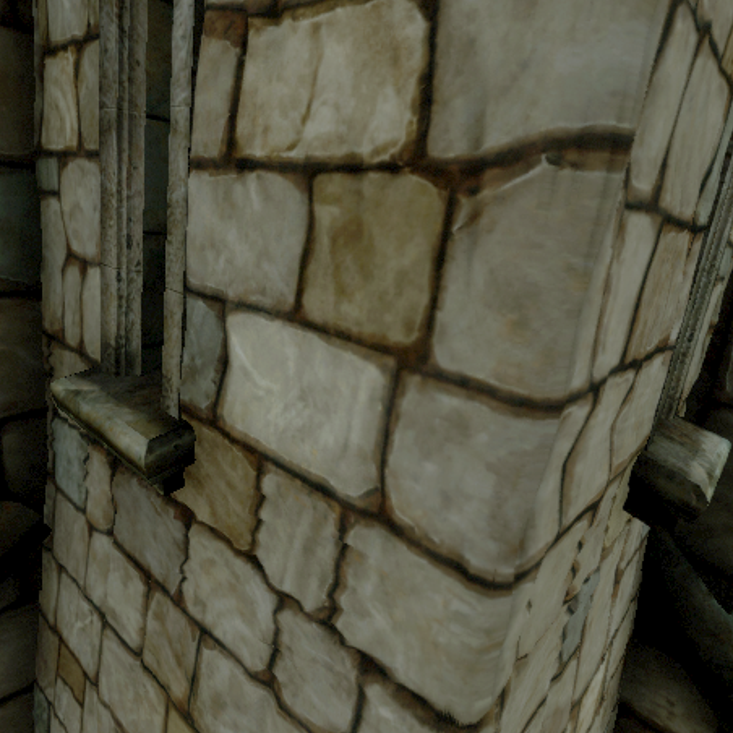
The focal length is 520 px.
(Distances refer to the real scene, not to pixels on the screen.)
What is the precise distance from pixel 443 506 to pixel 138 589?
107cm

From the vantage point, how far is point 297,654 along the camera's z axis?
1.03m

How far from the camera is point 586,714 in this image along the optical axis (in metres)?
1.71

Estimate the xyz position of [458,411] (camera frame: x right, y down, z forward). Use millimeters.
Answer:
(123, 58, 708)

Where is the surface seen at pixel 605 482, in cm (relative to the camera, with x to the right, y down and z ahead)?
(45, 22, 101)

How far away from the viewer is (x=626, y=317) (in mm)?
813

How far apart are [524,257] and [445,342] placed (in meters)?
0.15

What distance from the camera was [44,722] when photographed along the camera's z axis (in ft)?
6.42

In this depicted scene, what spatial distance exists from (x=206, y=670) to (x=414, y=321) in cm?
102

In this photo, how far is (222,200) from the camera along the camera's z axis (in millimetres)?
960

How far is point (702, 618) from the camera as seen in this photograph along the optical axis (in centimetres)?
194

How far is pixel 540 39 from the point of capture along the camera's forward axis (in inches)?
22.1

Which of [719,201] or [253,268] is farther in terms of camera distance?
[719,201]

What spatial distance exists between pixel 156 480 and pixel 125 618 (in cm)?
65

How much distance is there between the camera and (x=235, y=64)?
0.89 m

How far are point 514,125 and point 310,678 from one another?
100cm

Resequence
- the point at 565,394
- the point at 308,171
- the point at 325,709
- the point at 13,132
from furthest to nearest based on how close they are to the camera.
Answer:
1. the point at 13,132
2. the point at 325,709
3. the point at 308,171
4. the point at 565,394

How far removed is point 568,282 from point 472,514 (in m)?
0.33

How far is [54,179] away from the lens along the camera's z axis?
4.68ft

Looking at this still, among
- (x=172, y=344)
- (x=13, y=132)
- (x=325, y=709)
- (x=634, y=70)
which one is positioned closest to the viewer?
(x=634, y=70)

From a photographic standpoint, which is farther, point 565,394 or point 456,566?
point 456,566

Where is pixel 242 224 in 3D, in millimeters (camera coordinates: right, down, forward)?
(-230, -264, 939)
